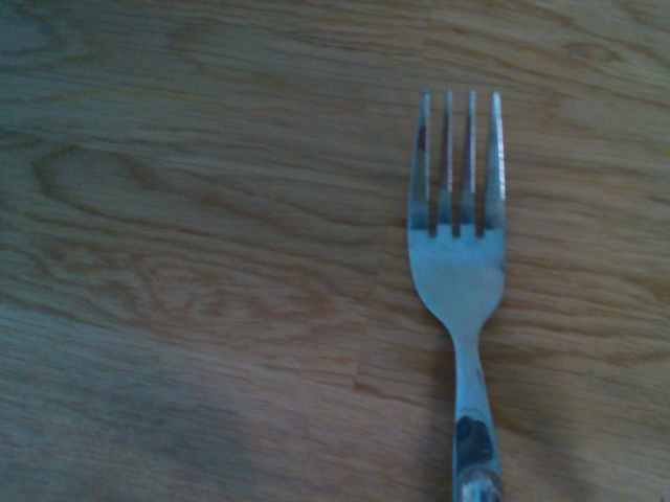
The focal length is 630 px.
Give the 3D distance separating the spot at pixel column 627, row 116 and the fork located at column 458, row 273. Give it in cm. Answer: 7.5 centimetres
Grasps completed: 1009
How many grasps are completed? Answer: 1009 grasps have been completed.
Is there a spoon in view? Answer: No, there isn't.
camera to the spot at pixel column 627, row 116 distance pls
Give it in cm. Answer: 19.6 centimetres
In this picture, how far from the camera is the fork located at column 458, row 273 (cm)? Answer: 17.6 centimetres
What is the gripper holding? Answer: Nothing visible; no gripper in view
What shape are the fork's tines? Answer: Long, thin and tapered
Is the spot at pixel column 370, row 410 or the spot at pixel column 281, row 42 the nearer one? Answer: the spot at pixel column 370, row 410
